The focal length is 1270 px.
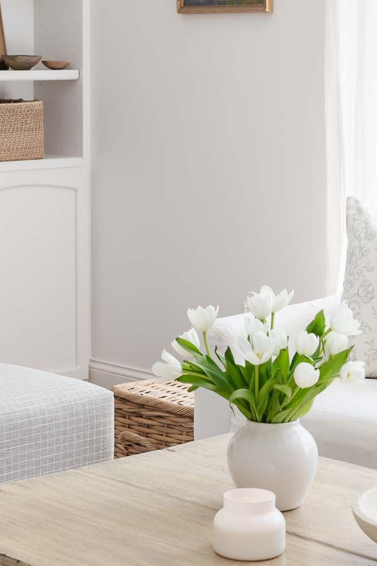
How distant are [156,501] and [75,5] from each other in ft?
9.99

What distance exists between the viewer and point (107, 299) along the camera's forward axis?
5136 mm

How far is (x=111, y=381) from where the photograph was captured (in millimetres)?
5138

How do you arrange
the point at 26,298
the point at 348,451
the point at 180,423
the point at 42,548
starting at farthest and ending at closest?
the point at 26,298 > the point at 180,423 > the point at 348,451 > the point at 42,548

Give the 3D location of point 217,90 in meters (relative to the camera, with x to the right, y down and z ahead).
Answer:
(0.11, -0.70, 4.59)

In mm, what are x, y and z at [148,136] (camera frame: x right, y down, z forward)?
(-153, -561, 4871)

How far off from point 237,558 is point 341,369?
1.41 feet

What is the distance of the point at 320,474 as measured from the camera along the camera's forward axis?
8.54 ft

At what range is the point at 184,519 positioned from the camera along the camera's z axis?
7.59ft

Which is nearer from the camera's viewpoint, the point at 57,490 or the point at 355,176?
the point at 57,490

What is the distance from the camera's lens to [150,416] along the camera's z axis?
4.00m

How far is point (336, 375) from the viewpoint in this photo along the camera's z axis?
7.74 feet

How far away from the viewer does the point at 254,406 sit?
2329 millimetres

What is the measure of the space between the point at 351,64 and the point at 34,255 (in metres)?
1.53

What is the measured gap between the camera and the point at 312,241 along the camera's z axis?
433 cm

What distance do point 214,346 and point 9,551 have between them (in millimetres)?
1416

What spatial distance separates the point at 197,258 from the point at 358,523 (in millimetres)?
2729

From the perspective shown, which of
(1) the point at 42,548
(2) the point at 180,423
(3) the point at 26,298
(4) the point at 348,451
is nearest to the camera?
(1) the point at 42,548

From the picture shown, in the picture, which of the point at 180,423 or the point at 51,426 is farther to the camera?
the point at 180,423

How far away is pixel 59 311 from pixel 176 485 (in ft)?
8.50

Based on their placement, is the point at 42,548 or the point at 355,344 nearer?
the point at 42,548

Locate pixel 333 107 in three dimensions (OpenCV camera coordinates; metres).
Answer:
(0.46, -0.56, 4.07)

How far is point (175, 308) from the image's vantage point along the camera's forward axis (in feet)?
16.0
